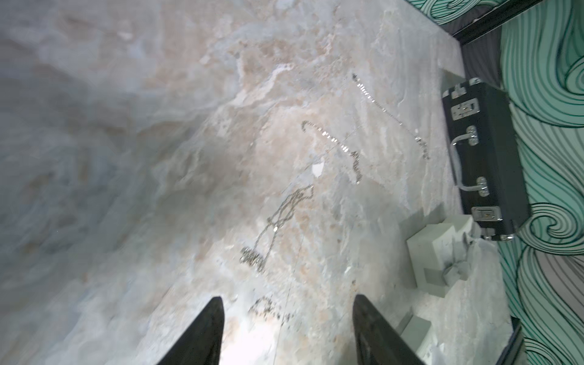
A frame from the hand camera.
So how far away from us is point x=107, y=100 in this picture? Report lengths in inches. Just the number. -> 5.4
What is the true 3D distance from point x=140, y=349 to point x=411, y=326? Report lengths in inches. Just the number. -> 12.1
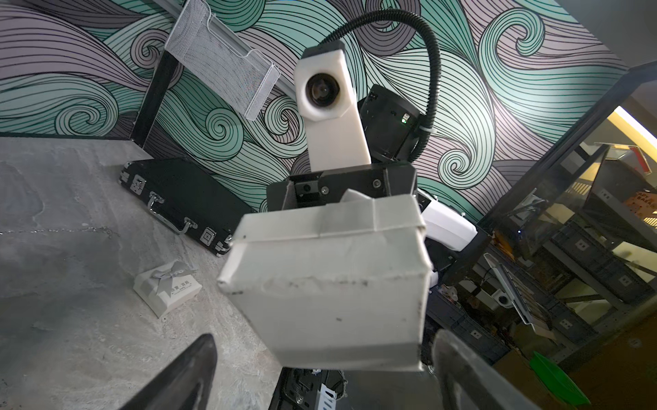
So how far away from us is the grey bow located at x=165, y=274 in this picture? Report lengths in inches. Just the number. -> 15.8
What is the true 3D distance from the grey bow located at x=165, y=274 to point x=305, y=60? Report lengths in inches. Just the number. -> 16.4
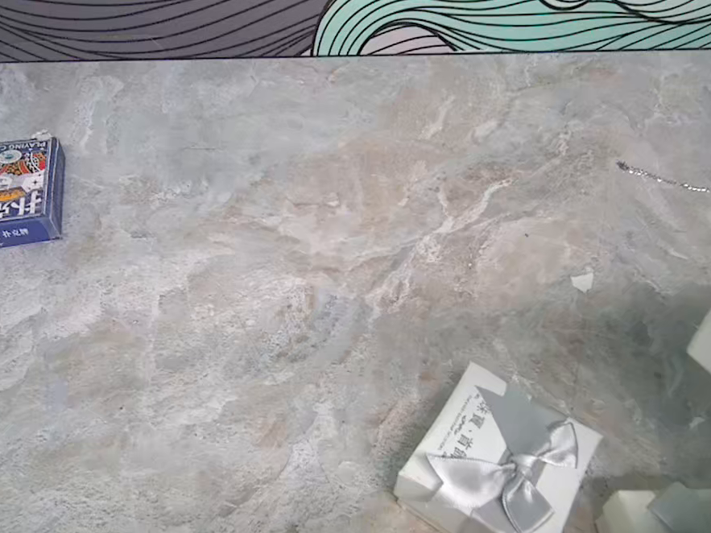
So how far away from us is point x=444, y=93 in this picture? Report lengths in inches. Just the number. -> 20.6
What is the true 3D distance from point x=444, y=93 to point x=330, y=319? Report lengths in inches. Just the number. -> 10.8
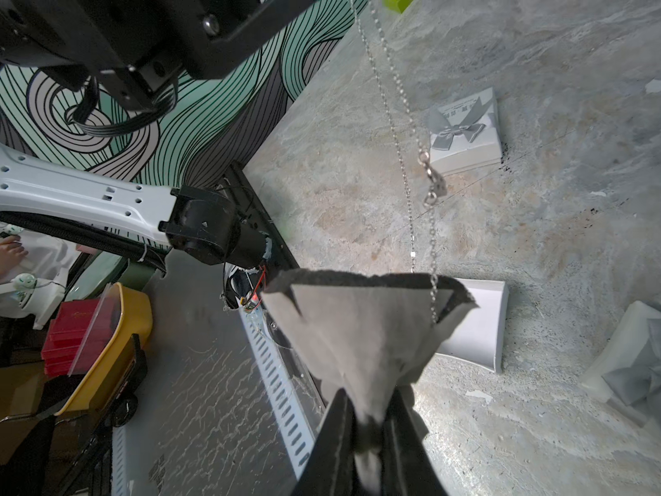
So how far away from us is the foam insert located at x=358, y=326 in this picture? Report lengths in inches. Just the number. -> 3.2
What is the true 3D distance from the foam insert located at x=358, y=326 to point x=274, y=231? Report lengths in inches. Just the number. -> 17.1
